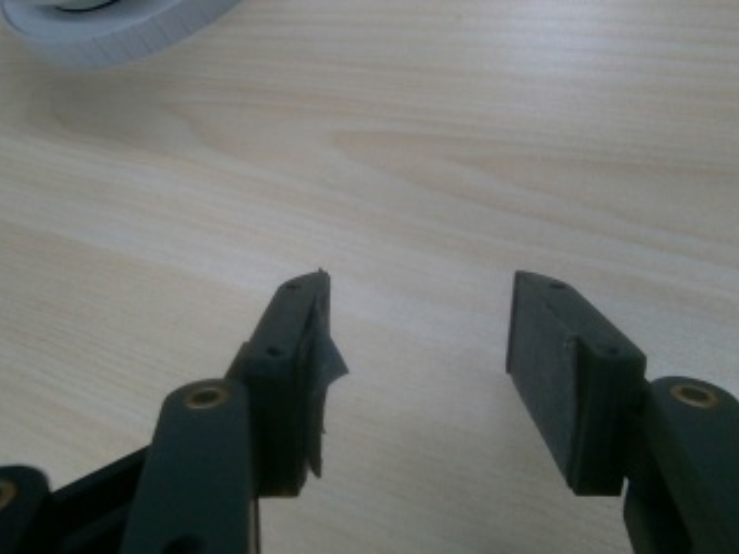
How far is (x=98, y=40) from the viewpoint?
0.759 feet

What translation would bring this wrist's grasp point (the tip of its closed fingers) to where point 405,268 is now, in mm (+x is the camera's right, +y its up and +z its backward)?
(1, 9, -47)

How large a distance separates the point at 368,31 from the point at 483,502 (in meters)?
0.18

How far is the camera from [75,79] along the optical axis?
9.68 inches

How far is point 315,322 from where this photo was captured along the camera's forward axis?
9.0 cm

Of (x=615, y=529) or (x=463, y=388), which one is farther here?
(x=463, y=388)

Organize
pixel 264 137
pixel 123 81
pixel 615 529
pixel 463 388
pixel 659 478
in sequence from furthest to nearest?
pixel 123 81, pixel 264 137, pixel 463 388, pixel 615 529, pixel 659 478

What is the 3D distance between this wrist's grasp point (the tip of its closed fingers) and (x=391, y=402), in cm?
4.3

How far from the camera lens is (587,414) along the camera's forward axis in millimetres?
74

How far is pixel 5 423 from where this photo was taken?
0.574 ft

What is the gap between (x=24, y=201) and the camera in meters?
0.22

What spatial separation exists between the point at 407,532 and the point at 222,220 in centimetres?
12.2

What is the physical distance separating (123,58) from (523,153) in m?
0.20

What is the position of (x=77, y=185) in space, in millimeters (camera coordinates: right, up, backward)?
(-124, 39, -214)

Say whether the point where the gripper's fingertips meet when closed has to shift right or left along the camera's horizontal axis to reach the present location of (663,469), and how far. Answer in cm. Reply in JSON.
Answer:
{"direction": "right", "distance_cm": 2.7}

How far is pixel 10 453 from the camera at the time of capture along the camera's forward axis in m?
0.17

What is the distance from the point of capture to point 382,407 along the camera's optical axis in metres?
0.14

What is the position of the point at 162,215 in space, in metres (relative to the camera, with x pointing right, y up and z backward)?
(-0.080, 0.024, -0.195)

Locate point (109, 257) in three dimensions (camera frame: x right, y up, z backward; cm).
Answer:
(-9.9, 0.8, -19.3)

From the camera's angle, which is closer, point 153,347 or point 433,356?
point 433,356

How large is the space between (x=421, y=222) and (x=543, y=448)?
3.01 inches

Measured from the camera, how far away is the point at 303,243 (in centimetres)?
17.2

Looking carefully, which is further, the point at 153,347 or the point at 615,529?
the point at 153,347

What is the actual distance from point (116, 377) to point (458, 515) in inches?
4.72

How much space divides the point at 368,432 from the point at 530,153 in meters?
0.10

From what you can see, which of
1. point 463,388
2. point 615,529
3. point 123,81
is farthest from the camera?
point 123,81

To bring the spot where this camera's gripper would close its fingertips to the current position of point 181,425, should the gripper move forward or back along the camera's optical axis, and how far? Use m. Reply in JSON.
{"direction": "back", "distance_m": 0.051}
